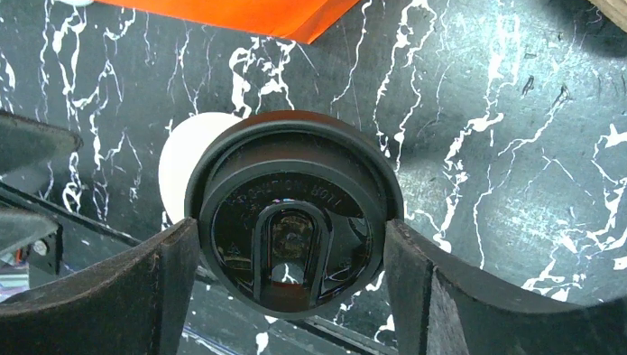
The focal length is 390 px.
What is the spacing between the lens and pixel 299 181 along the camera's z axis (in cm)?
14.0

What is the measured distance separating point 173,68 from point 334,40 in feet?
0.51

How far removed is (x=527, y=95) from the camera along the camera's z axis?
0.26 meters

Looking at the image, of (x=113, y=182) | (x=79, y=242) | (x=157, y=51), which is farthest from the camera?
(x=79, y=242)

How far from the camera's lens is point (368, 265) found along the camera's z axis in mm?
150

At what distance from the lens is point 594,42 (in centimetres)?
24.0

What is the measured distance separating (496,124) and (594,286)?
0.13 metres

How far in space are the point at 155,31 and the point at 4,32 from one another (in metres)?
0.21

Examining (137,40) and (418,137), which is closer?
(418,137)

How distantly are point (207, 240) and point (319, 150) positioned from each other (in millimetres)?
54

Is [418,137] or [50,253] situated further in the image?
[50,253]

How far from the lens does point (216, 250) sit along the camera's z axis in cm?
15.0

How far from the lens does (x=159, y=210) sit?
39.7cm

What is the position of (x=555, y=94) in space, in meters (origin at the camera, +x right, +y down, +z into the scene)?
(0.157, -0.054, 0.253)

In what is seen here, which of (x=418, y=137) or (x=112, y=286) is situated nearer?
(x=112, y=286)

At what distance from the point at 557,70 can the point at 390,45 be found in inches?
4.33

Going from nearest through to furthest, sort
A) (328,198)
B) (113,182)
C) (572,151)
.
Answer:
(328,198) → (572,151) → (113,182)

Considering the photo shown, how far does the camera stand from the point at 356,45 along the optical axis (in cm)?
29.2

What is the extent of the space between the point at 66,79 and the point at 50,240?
0.648ft

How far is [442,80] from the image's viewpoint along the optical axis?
0.906ft

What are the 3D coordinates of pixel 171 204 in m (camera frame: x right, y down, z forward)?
(-0.089, 0.017, 0.244)

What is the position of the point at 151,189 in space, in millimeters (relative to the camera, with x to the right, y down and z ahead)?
(-165, 12, 395)

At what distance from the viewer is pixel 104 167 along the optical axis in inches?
16.24
